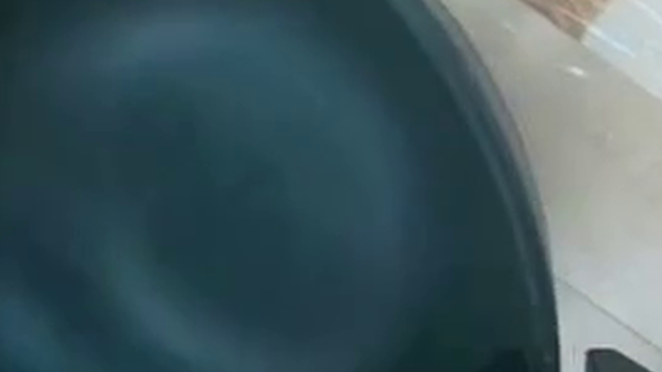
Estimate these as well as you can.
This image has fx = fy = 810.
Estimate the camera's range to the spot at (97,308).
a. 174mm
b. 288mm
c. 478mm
a.
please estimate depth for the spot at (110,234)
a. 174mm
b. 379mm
a.
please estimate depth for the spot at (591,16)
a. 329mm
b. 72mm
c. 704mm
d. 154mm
d.
